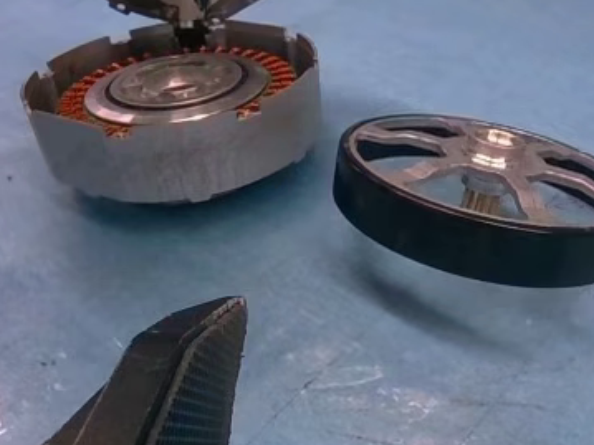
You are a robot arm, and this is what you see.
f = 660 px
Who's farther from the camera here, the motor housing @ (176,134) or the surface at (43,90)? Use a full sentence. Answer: Comparing the surface at (43,90) and the motor housing @ (176,134), the more distant object is the surface at (43,90).
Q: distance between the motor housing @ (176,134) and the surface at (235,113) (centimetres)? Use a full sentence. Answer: The distance from the motor housing @ (176,134) to the surface at (235,113) is 1.9 cm.
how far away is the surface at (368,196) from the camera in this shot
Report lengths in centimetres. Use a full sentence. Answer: The surface at (368,196) is at a depth of 16.3 cm.
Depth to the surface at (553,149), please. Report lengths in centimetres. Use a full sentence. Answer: Seen from the camera, the surface at (553,149) lies at a depth of 19.9 cm.
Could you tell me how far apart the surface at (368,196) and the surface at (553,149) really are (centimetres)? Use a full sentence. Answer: Between the surface at (368,196) and the surface at (553,149), the distance is 7.5 cm.
